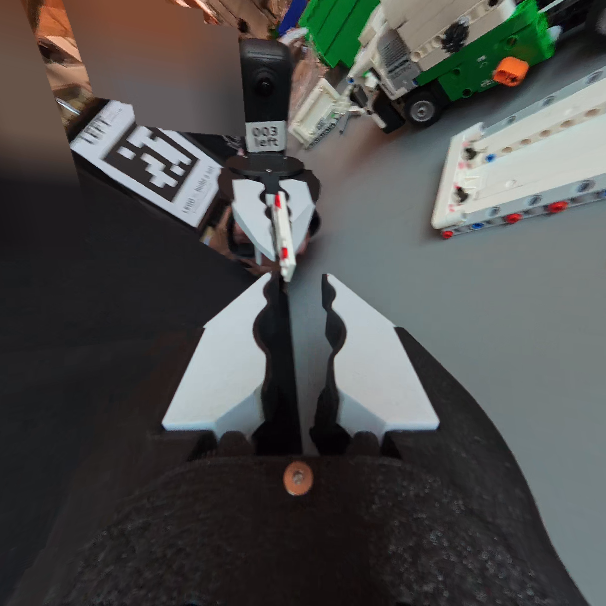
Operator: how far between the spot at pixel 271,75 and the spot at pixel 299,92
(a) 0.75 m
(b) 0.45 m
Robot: (b) 0.45 m
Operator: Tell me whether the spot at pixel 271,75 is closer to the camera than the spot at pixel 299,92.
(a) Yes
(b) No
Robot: (a) Yes
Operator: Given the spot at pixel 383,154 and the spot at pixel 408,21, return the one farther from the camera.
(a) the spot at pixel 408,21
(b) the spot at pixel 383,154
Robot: (b) the spot at pixel 383,154
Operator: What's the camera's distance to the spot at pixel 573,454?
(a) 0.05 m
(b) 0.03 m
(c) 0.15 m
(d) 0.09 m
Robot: (d) 0.09 m
